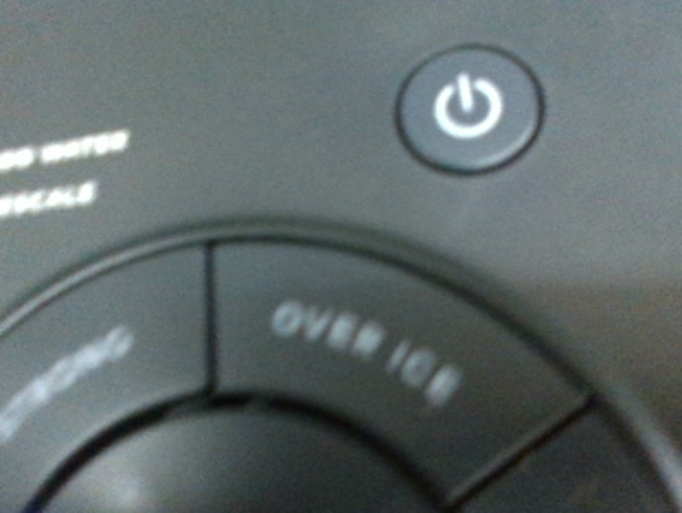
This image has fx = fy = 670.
Would you say pixel (152,88) sits under 4 cm away from the camera? (Y/N)
Answer: N.
How far away does pixel (507,481) sit from the point where this was shot? I need it in cm.
Answer: 4.8 cm.
What's the z-distance of pixel (77,169) from the camera? I need it in cm.
Answer: 6.3 cm.
What distance is pixel (606,145) from the camera at? I need it in cm.
Answer: 5.5 cm.
